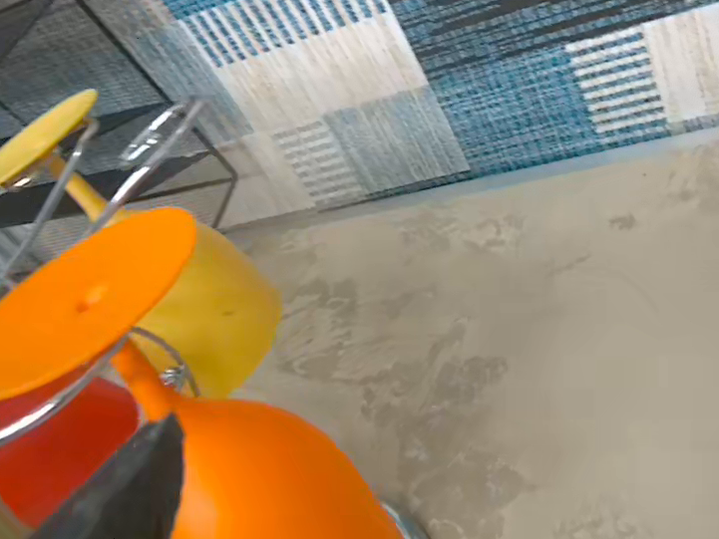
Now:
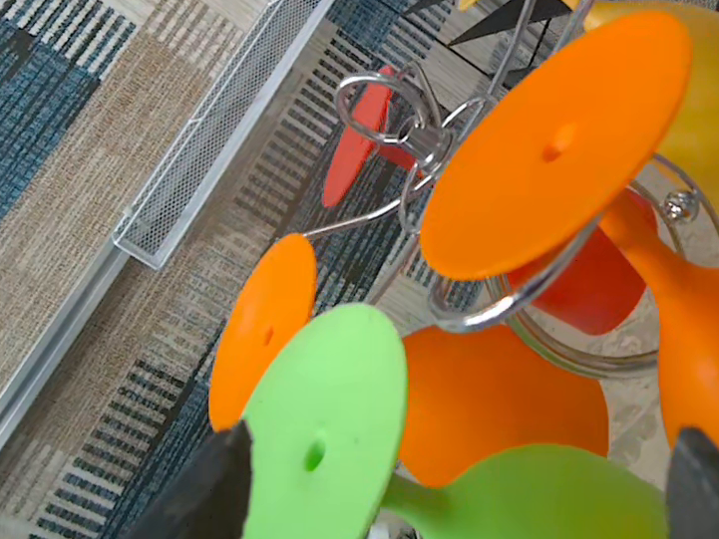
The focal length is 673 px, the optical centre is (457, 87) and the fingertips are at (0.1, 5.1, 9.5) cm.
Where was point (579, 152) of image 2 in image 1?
[106, 305]
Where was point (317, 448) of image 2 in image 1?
out of view
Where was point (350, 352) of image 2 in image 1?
out of view
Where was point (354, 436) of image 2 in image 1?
out of view
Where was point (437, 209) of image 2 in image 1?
out of view
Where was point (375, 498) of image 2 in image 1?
out of view
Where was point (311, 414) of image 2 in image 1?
out of view
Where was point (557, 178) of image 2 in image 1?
[86, 324]
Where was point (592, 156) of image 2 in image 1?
[118, 308]
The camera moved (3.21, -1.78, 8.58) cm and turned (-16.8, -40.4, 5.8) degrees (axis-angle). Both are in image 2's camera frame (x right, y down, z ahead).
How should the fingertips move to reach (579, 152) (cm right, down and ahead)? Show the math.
Match in image 1: (106, 305)
Lens distortion: small, but non-square pixels can throw off triangulation
Depth by eye ≈ 14.6 cm
Right of the camera = (x − centre x) × depth / focal length = (579 − 457) × 14.6 / 673 = 2.6 cm
Down from the camera = (y − centre y) × depth / focal length = (152 − 87) × 14.6 / 673 = 1.4 cm
Offset = (right, down, depth) − fingertips = (2.6, 1.4, 14.6) − (0.1, 5.1, 9.5) = (2.5, -3.7, 5.1) cm
Would the fingertips close on that exact spot? no
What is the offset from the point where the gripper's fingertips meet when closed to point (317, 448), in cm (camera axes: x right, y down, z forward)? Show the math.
Match in image 1: out of view, so can't triangulate
Depth by eye ≈ 18.6 cm
Right of the camera ≈ -3.9 cm
Down from the camera ≈ 9.3 cm
Offset = (right, down, depth) − fingertips = (-3.9, 9.3, 18.6) − (0.1, 5.1, 9.5) = (-4.0, 4.2, 9.1) cm
Would the fingertips close on that exact spot? no
